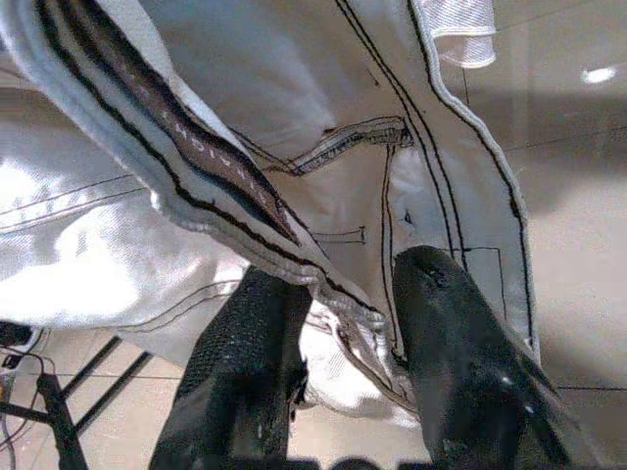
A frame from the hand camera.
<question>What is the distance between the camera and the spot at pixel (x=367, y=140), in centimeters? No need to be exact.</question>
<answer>~13 cm</answer>
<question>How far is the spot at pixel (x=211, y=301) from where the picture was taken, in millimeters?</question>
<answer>~145 mm</answer>
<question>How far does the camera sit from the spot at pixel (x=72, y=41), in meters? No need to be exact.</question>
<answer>~0.06 m</answer>
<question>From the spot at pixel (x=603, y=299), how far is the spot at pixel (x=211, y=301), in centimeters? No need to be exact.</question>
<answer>~79 cm</answer>
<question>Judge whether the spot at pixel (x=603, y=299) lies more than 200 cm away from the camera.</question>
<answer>No</answer>
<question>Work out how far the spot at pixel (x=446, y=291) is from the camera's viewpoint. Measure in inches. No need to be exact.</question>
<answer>~3 in</answer>
